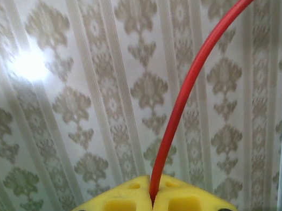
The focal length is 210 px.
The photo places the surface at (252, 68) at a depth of 15.0 inches.
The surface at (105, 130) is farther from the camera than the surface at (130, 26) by 2.3 inches.
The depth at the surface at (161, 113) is 15.7 inches.
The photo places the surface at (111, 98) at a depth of 15.0 inches.
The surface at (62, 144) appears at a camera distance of 15.9 inches.
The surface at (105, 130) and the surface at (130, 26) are 7.6 inches apart.
